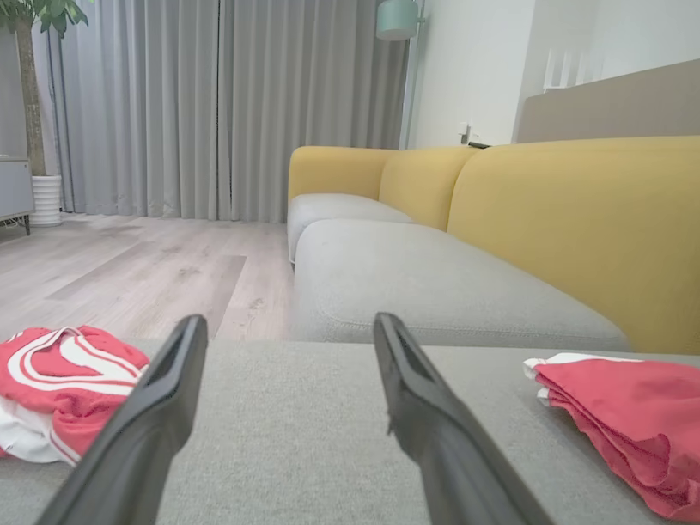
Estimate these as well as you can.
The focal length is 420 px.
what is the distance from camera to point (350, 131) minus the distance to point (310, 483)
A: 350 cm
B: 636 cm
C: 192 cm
A: 350 cm
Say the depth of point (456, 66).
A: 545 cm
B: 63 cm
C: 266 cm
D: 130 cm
C: 266 cm
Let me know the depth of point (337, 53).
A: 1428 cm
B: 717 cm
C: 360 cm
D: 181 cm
C: 360 cm
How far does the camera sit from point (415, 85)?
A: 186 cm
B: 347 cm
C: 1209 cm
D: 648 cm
B: 347 cm
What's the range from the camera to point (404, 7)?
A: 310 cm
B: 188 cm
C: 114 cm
A: 310 cm
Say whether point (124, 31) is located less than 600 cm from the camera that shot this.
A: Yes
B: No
A: Yes
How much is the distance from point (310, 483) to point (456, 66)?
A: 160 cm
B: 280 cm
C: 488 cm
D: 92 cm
B: 280 cm
